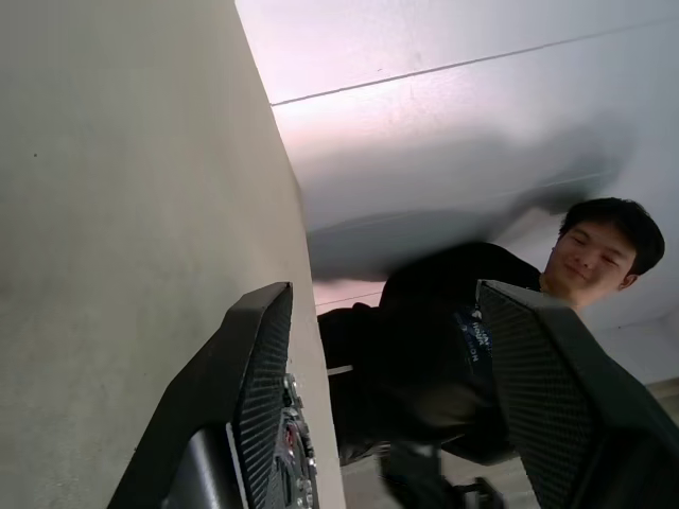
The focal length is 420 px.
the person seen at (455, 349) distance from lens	0.840 meters
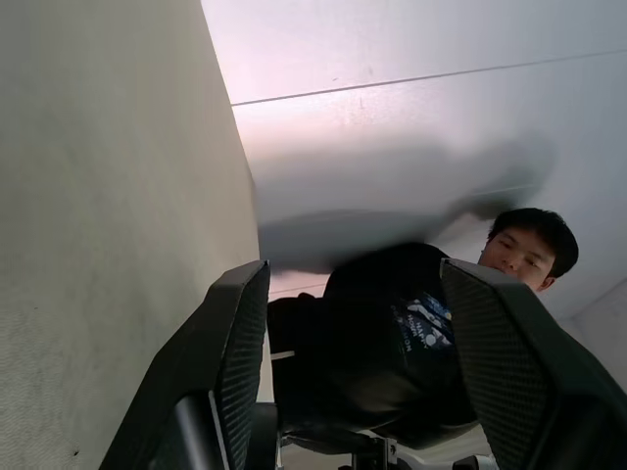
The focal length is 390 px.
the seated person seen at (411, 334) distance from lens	0.822 meters
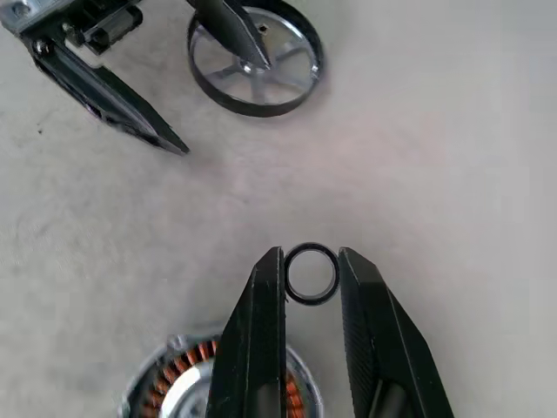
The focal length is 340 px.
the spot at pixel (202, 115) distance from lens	0.207 meters
